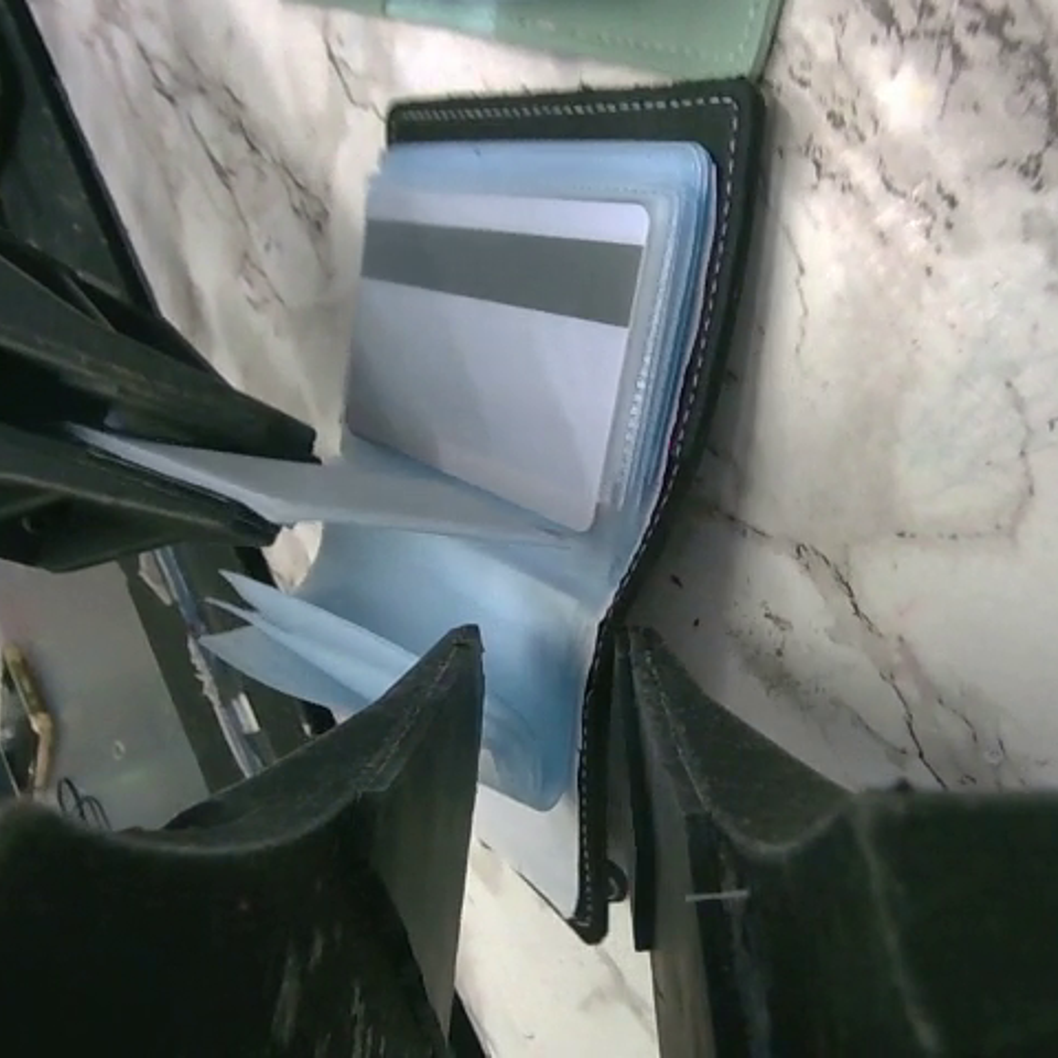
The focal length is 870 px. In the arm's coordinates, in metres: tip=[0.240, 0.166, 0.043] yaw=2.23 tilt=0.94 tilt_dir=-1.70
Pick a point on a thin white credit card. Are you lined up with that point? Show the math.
Thin white credit card: at (488, 351)
Where the gripper would land if it went straight down: (584, 636)
Gap right in the picture ≈ -0.027 m
Gap up in the picture ≈ 0.049 m
Picture right, in the arm's axes = (cos(yaw), sin(yaw)) = (cos(2.23), sin(2.23)) = (-0.612, 0.790)
Picture up, in the arm's axes = (-sin(yaw), cos(yaw)) = (-0.790, -0.612)
Move = gap right × picture right + gap up × picture up = -0.027 × (-0.612, 0.790) + 0.049 × (-0.790, -0.612) = (-0.022, -0.051) m
New position = tip + move = (0.240, 0.166) + (-0.022, -0.051) = (0.218, 0.115) m
Length of the move = √((-0.022)² + (-0.051)²) = 0.056 m
Lined up (within 0.02 m)? 0.056 ≥ 0.02, so no
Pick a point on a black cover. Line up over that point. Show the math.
Black cover: at (719, 115)
Where the gripper would land if it went straight down: (584, 636)
Gap right in the picture ≈ 0.018 m
Gap up in the picture ≈ 0.084 m
Picture right, in the arm's axes = (cos(yaw), sin(yaw)) = (cos(2.23), sin(2.23)) = (-0.612, 0.790)
Picture up, in the arm's axes = (-sin(yaw), cos(yaw)) = (-0.790, -0.612)
Move = gap right × picture right + gap up × picture up = 0.018 × (-0.612, 0.790) + 0.084 × (-0.790, -0.612) = (-0.077, -0.037) m
New position = tip + move = (0.240, 0.166) + (-0.077, -0.037) = (0.163, 0.129) m
Length of the move = √((-0.077)² + (-0.037)²) = 0.085 m
Lined up already (within 0.02 m)? 0.085 ≥ 0.02, so no
